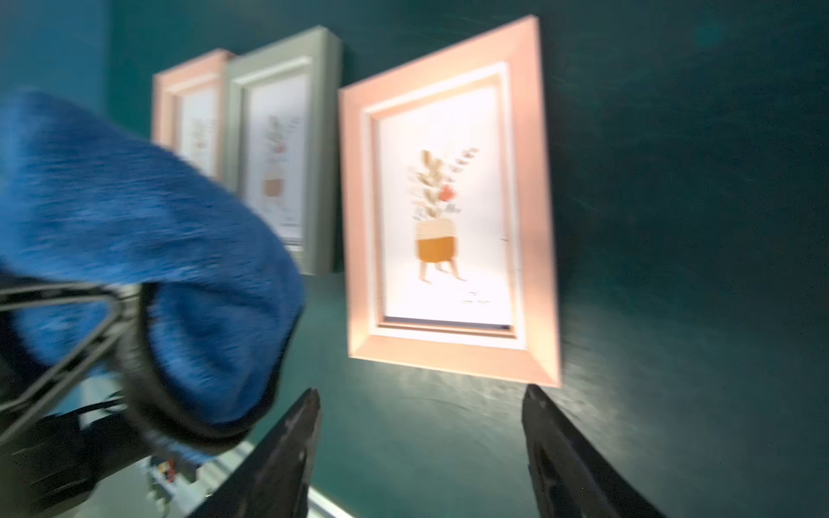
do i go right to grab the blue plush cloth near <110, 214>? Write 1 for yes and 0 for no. 0
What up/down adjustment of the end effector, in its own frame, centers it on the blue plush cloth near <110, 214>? For the arm to point straight at the blue plush cloth near <110, 214>, its up/down shift in gripper coordinates is 0.05 metres up.
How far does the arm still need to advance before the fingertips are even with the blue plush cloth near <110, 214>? The blue plush cloth near <110, 214> is 0.04 metres ahead.
